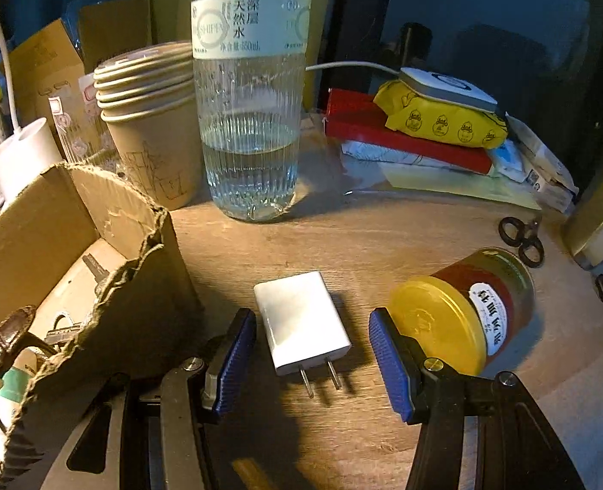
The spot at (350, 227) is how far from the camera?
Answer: 18.2 centimetres
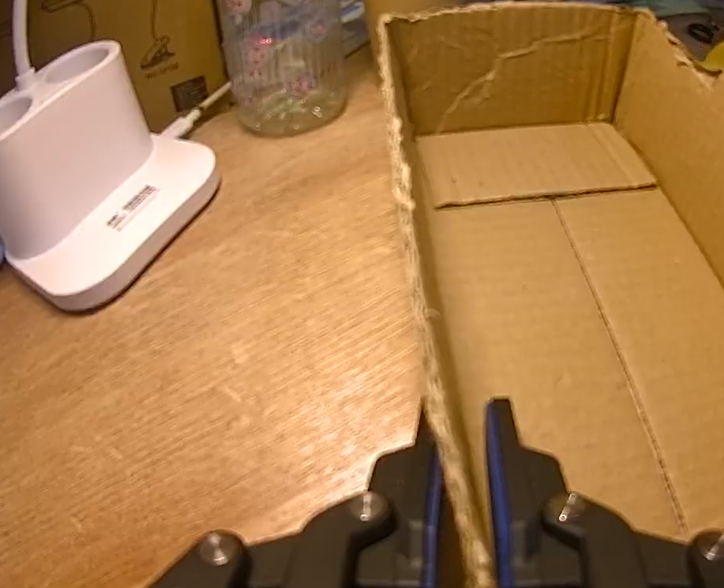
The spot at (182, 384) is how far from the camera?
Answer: 15.3 centimetres
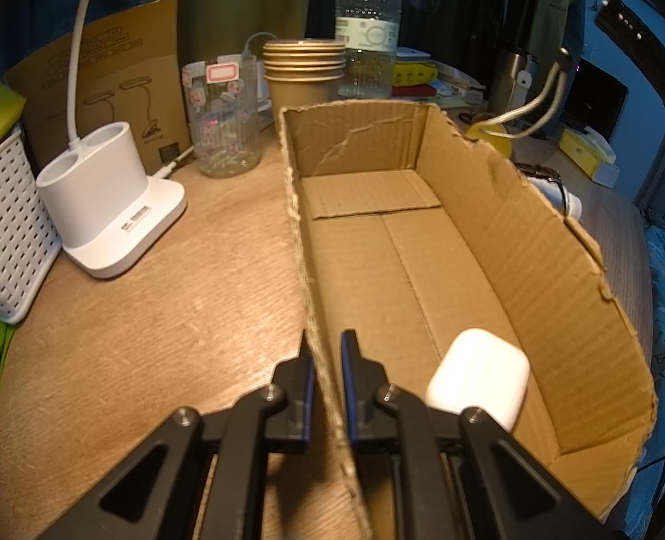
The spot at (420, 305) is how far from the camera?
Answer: 15.3 centimetres
